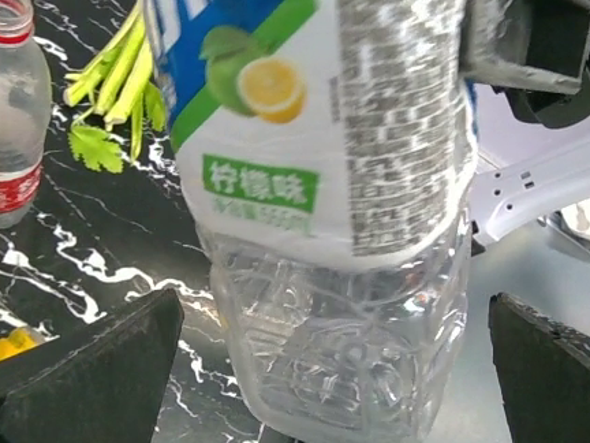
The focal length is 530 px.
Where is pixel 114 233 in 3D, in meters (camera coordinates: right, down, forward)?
(-0.167, 0.011, 0.508)

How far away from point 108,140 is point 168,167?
6.3 centimetres

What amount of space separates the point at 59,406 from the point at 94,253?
42.6 centimetres

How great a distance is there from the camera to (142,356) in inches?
4.96

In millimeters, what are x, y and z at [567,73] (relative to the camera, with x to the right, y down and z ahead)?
(79, -43, 149)

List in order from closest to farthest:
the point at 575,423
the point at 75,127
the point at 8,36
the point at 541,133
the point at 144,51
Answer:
the point at 575,423
the point at 8,36
the point at 75,127
the point at 144,51
the point at 541,133

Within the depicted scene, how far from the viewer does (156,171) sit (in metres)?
0.560

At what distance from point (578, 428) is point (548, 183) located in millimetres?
433

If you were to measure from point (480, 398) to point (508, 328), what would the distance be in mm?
549

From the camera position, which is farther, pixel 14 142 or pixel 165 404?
pixel 165 404

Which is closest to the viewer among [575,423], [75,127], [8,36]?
[575,423]

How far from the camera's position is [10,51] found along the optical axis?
1.034ft

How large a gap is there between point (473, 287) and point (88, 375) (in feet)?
2.181

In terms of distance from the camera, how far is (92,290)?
475mm

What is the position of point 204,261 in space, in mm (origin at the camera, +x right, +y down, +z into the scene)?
(-90, 40, 539)

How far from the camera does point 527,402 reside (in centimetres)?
11.4

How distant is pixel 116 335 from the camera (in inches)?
4.40

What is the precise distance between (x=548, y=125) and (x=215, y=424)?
0.363m

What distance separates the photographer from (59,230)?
0.486 meters

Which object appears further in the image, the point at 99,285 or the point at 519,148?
the point at 519,148

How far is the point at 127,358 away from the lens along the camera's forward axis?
0.383ft

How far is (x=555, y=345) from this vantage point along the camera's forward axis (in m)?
0.101

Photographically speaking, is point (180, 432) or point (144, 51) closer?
point (180, 432)
